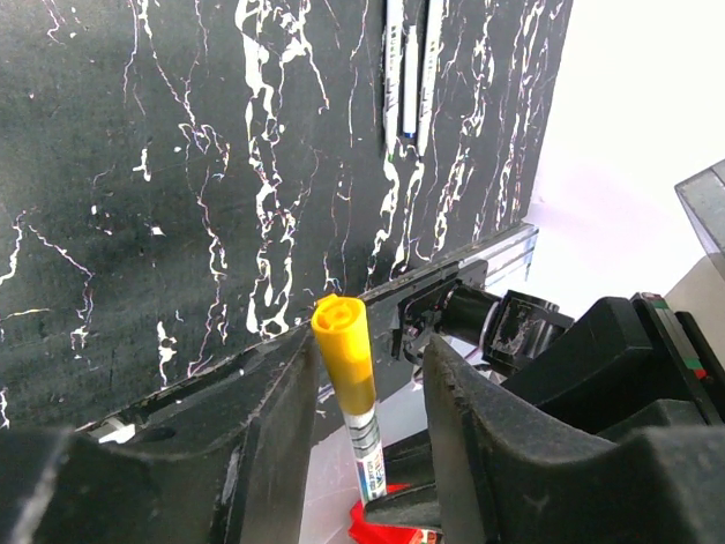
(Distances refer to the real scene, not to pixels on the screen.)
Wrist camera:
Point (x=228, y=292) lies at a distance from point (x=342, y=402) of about 19.5 cm.
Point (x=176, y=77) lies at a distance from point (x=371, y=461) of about 19.7 cm.
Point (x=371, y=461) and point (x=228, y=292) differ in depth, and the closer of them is point (x=371, y=461).
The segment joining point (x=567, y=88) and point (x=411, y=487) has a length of 66.7 cm.
